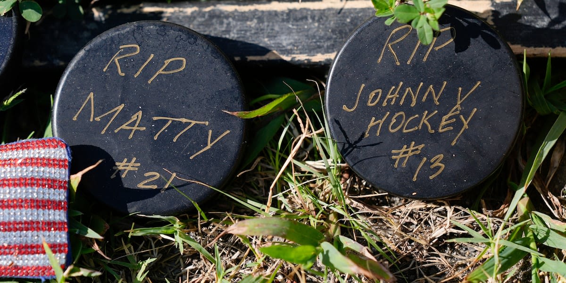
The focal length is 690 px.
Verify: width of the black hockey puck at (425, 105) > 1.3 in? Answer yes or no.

yes

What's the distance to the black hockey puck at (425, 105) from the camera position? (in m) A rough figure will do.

0.27 m

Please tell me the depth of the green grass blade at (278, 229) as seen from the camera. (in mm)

256 mm

